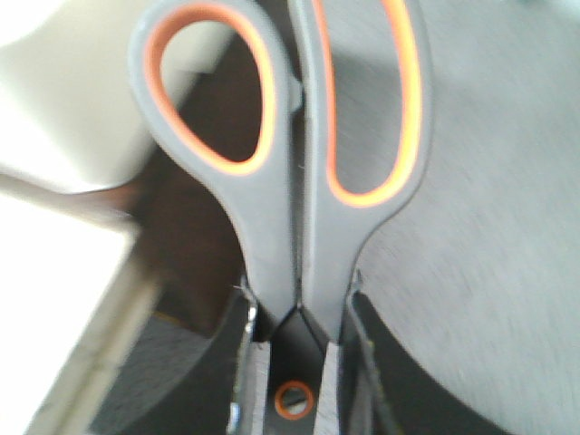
For this image, is the camera closer to the scissors at pixel (x=290, y=163) or not, when compared with the surface at (x=165, y=68)? Format: JSON Answer: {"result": true}
For this image, is the surface at (x=130, y=129) less than 140 mm away from the camera? Format: JSON Answer: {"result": false}
Estimate the camera's range to the surface at (x=388, y=122). [mm] No need to be exact. Format: JSON Answer: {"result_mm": 475}
Tell me if the surface at (x=114, y=119) is farther away than the surface at (x=68, y=23). Format: JSON Answer: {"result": true}
